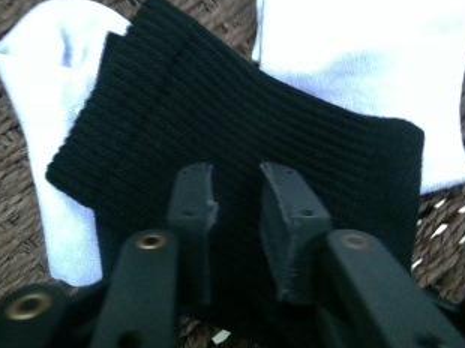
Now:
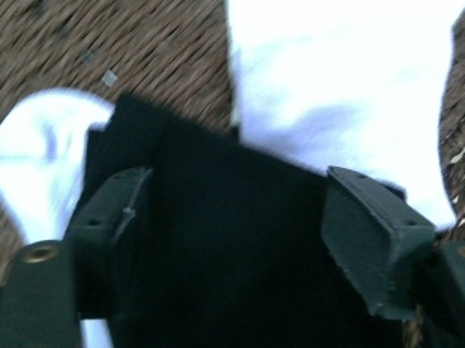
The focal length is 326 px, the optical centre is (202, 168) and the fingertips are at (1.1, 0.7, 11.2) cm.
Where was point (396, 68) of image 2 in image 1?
[424, 17]
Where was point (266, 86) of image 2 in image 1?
[290, 23]
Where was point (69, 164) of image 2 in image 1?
[83, 75]
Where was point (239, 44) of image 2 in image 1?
out of view
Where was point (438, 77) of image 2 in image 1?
out of view
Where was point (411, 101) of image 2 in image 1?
[436, 53]
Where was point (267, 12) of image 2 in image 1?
out of view
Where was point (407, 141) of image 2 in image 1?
[428, 95]
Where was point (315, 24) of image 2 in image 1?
out of view
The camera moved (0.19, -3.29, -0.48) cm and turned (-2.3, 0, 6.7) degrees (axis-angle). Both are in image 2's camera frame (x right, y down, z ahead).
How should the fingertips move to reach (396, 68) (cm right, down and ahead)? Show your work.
Match in image 1: (424, 17)
Lens distortion: small
Corrected for the turn = (424, 17) rotated by (2.3, 0, -6.7) degrees = (408, -25)
Disparity in y = -25 − 68 = -93 px
Pixels from centre = -25 − 168 = -193 px
Depth = (focal length × move down − pixels from centre × move ahead) / disparity = (326 × (-3.29) − (-193) × (-0.48)) / (-93) = (-1072.54 − 92.64) / (-93) = -1165.18 / (-93) = 12.5 cm
Right of the camera = (x − centre x) × depth / focal length = (396 − 202) × 12.5 / 326 = 7.4 cm
Down from the camera = (y − centre y) × depth / focal length = (68 − 168) × 12.5 / 326 = -3.8 cm
Offset = (right, down, depth) − fingertips = (7.4, -3.8, 12.5) − (1.1, 0.7, 11.2) = (6.3, -4.5, 1.3) cm
Between the fingers? no
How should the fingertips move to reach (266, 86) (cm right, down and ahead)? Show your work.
Match in image 1: (290, 23)
Lens distortion: small
Corrected for the turn = (290, 23) rotated by (2.3, 0, -6.7) degrees = (273, -2)
Disparity in y = -2 − 86 = -88 px
Pixels from centre = -2 − 168 = -170 px
Depth = (focal length × move down − pixels from centre × move ahead) / disparity = (326 × (-3.29) − (-170) × (-0.48)) / (-88) = (-1072.54 − 81.6) / (-88) = -1154.14 / (-88) = 13.1 cm
Right of the camera = (x − centre x) × depth / focal length = (266 − 202) × 13.1 / 326 = 2.6 cm
Down from the camera = (y − centre y) × depth / focal length = (86 − 168) × 13.1 / 326 = -3.3 cm
Offset = (right, down, depth) − fingertips = (2.6, -3.3, 13.1) − (1.1, 0.7, 11.2) = (1.5, -4.0, 1.9) cm
Between the fingers? no
